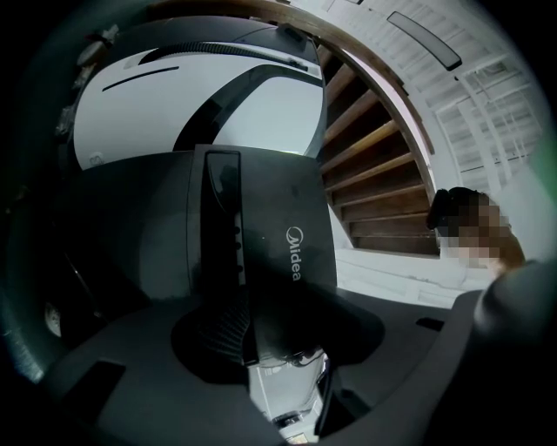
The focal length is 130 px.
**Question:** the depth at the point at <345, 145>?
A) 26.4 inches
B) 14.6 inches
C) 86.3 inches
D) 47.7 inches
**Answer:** D

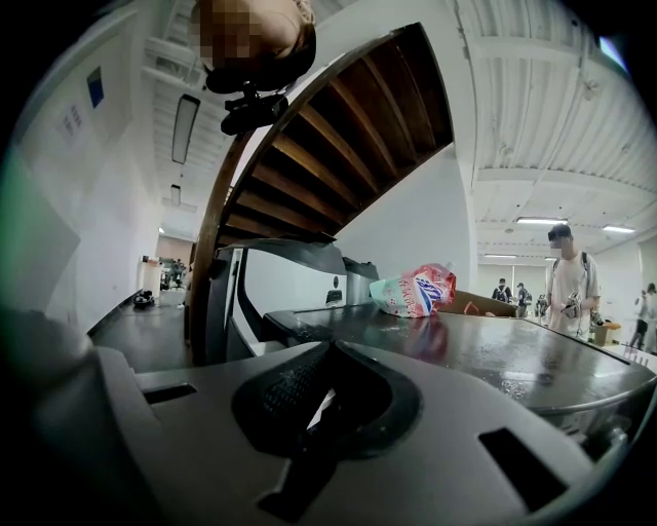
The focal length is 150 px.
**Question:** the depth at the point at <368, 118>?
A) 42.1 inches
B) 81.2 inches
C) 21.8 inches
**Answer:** A

